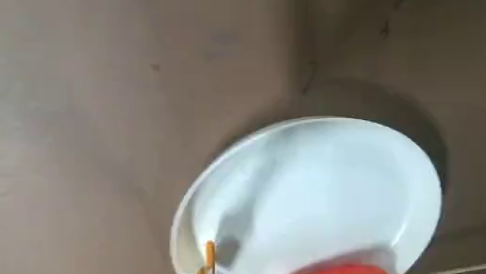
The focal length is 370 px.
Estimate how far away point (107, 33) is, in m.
0.181
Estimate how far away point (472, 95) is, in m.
0.221
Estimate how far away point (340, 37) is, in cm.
19.4
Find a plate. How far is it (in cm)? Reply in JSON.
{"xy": [321, 192], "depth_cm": 23.5}
